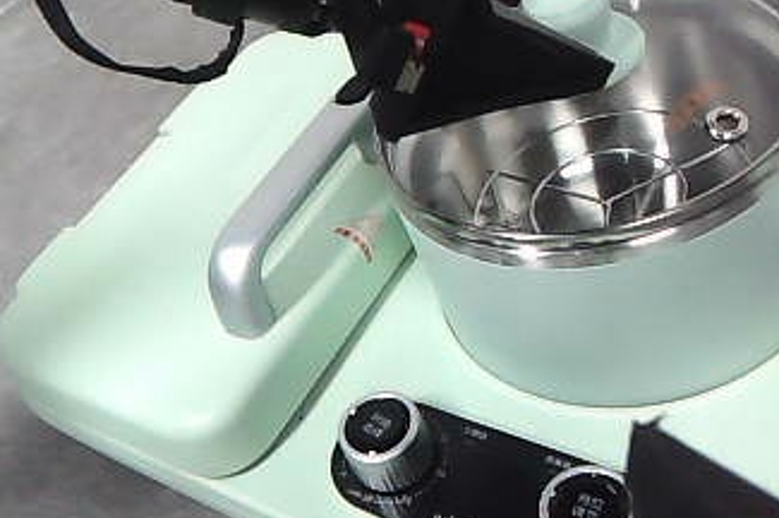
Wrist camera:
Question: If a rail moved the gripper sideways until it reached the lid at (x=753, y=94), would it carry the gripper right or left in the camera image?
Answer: Right.

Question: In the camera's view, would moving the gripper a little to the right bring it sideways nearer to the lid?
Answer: Yes.

